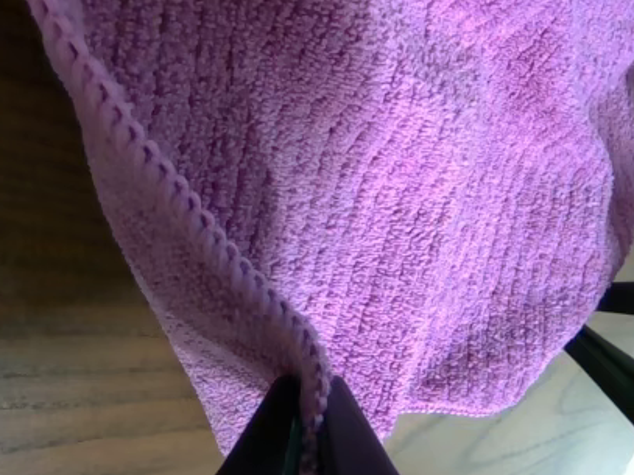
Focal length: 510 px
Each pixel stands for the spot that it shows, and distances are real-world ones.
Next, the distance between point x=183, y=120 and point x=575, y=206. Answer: About 17.6 cm
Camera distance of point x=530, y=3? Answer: About 15.8 cm
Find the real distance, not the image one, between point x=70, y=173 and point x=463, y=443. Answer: About 26.3 cm
